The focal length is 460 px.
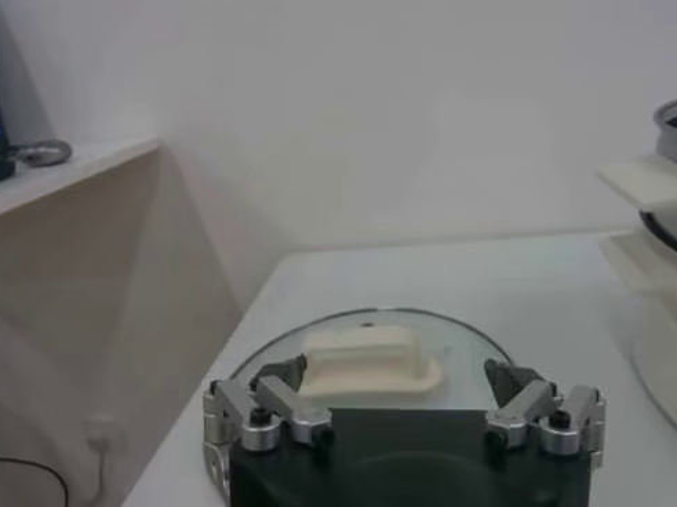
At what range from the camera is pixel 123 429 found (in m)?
1.009

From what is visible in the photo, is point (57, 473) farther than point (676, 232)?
Yes

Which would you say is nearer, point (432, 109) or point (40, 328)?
point (432, 109)

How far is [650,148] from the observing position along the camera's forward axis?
0.573 metres

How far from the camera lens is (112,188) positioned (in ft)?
2.535

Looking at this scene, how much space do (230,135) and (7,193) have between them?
292 millimetres

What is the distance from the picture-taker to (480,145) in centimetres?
61.9

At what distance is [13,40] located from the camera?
710 millimetres

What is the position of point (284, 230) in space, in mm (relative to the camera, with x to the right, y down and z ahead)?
(-84, -36, 734)

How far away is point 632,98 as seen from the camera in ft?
1.828

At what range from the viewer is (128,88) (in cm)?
70.0

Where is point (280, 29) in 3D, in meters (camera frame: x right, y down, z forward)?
(-0.076, -0.300, 0.622)

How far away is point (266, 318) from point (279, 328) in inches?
1.30

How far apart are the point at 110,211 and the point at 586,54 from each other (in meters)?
0.755

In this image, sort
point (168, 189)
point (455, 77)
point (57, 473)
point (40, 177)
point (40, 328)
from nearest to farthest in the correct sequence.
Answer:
point (40, 177) < point (455, 77) < point (168, 189) < point (40, 328) < point (57, 473)

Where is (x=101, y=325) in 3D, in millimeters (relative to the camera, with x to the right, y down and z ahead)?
(-449, 138, 901)

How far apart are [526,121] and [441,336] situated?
1.082 feet

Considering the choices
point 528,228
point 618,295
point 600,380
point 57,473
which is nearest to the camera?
point 600,380

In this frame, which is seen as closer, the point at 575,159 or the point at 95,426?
the point at 575,159

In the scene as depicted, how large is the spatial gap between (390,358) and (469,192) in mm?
350

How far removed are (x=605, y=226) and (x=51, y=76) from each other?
848 millimetres

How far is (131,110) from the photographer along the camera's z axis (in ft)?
2.338

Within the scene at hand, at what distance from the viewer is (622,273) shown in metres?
0.285
